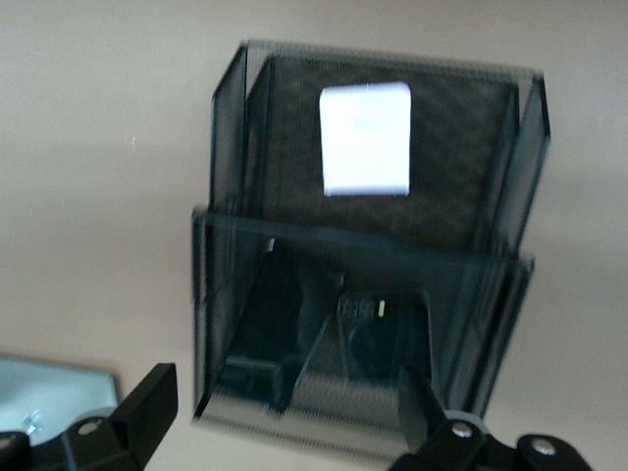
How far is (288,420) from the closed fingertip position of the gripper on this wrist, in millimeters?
224

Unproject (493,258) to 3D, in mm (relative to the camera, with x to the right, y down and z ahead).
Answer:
(128, 16, 275)

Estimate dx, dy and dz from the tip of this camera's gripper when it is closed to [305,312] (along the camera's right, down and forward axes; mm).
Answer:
(2, 2, 149)

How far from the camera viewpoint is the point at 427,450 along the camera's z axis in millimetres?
96

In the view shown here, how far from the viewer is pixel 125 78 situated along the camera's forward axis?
1.375 ft

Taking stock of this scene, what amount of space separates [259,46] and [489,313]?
13.03 inches

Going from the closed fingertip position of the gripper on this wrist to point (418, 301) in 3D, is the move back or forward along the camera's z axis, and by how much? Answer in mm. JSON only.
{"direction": "forward", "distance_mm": 127}

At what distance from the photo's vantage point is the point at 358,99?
304 mm

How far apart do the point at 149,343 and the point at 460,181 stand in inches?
17.82

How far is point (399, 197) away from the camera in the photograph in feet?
1.334

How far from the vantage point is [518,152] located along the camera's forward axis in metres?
0.310

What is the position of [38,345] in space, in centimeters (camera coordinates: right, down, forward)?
(-41.3, 16.2, 55.8)

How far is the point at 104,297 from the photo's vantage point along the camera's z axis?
1.681ft

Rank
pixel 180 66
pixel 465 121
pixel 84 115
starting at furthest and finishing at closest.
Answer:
pixel 84 115, pixel 180 66, pixel 465 121

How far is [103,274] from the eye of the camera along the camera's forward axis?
501mm

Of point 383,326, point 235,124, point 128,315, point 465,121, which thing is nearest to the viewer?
point 383,326

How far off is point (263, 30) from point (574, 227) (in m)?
0.376

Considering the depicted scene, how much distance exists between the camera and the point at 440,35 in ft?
1.174

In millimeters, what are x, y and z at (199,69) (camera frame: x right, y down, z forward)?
(-125, -180, 404)

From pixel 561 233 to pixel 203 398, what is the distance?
397mm

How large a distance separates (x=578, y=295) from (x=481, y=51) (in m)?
0.276

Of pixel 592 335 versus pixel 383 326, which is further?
pixel 592 335

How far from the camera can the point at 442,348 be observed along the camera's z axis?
43.6cm

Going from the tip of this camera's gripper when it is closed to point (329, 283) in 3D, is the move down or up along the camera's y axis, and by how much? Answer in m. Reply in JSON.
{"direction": "up", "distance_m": 0.023}

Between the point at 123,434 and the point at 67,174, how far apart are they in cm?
45.5

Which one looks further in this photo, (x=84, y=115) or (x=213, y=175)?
(x=84, y=115)

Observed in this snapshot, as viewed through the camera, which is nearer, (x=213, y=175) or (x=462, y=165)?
(x=213, y=175)
